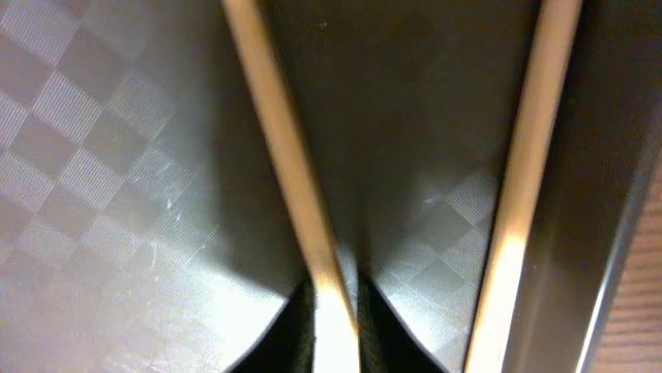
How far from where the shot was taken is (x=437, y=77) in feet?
0.250

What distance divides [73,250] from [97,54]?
5.4 centimetres

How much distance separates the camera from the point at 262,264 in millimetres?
94

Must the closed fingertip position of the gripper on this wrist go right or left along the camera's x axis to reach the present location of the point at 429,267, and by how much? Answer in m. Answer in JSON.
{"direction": "right", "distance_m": 0.029}

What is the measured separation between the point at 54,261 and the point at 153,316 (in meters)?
0.031

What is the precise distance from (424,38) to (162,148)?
0.217 feet

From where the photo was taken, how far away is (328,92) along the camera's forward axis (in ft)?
0.253

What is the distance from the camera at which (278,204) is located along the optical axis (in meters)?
0.087

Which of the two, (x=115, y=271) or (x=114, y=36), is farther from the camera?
(x=115, y=271)

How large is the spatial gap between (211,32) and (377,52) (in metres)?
0.036

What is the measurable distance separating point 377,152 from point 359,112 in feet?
0.036

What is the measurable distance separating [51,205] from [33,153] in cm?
1.4

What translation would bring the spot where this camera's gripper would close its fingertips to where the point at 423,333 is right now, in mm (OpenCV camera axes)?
(30, 11, 8)

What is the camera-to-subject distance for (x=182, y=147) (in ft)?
0.267

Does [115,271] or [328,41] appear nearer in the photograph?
[328,41]

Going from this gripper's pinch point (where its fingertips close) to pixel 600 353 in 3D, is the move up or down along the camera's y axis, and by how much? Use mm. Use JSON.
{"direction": "down", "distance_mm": 20}

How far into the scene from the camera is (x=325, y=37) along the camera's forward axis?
0.240 feet

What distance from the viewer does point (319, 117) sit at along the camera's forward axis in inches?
3.12

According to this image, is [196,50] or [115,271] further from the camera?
[115,271]

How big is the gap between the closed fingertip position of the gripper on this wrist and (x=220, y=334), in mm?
35

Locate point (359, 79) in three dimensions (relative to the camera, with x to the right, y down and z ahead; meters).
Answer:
(0.007, -0.024, 0.076)

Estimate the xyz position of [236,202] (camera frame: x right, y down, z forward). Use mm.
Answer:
(-24, 5, 87)

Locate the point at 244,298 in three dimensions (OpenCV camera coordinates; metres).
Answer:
(-0.024, 0.033, 0.098)

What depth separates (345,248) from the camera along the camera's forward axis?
92 mm

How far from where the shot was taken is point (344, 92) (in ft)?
0.253
